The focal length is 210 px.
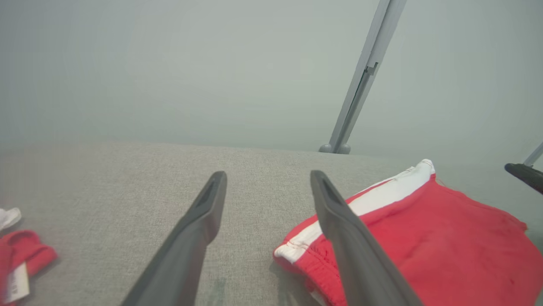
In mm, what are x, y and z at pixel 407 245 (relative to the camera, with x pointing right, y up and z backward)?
(139, -94, -209)

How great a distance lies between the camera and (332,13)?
50.3 cm

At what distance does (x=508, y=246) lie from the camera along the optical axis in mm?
219

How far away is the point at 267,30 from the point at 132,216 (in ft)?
1.55

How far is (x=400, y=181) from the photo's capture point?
26.9 centimetres

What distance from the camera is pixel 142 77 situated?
0.50 metres

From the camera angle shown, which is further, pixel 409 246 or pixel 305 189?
pixel 305 189

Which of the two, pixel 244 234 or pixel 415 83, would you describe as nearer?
pixel 244 234

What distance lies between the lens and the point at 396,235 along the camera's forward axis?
21.9 cm

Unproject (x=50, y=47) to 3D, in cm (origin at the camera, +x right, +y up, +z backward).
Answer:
(-46.8, 22.3, -43.3)

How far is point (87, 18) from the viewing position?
421 mm

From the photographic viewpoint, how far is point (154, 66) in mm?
492

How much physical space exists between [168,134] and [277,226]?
48.6 cm

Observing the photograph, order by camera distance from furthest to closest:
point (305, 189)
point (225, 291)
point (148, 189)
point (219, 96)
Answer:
1. point (219, 96)
2. point (305, 189)
3. point (148, 189)
4. point (225, 291)

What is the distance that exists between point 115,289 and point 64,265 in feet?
0.16

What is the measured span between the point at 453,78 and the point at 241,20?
66.2 centimetres

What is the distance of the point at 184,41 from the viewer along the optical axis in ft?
1.57

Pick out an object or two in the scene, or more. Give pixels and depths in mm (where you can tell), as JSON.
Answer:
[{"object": "jersey", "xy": [17, 264]}, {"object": "red shorts", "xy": [428, 239], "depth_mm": 216}]
